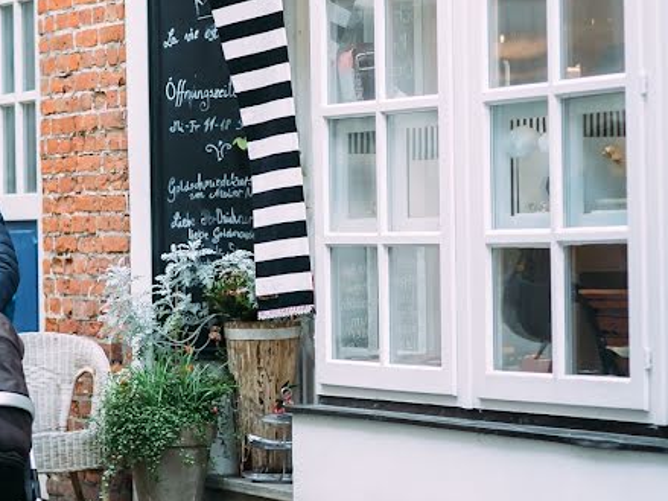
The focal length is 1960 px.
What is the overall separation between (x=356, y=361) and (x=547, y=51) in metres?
1.62

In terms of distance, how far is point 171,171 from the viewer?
31.0ft

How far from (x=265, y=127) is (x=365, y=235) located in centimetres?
110

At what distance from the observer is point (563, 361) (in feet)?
22.2

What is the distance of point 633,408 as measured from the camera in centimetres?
639

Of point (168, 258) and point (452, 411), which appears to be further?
point (168, 258)

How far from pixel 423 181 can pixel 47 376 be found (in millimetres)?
2852

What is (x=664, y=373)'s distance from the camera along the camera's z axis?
6.26 meters

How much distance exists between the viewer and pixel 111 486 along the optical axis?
31.3 ft

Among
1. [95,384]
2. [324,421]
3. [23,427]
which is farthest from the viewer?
[95,384]

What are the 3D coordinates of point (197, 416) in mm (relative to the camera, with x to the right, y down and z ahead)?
(-617, 747, 8782)

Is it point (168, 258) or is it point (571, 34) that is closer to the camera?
point (571, 34)

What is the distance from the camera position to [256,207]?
8.55 m

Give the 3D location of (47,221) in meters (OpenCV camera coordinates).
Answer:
(-1.50, -0.15, 10.23)

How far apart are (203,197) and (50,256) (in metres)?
1.13

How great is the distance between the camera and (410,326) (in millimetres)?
7532

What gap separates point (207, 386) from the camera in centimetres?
891

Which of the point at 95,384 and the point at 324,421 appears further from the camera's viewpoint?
the point at 95,384

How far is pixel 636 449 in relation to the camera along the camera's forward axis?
6.26 m

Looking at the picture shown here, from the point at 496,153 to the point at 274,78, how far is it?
5.89ft

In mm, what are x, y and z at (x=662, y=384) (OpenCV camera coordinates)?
(1048, 428, 6268)

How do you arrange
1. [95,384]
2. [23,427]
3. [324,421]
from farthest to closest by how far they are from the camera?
[95,384], [324,421], [23,427]

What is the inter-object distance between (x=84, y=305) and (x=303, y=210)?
192cm
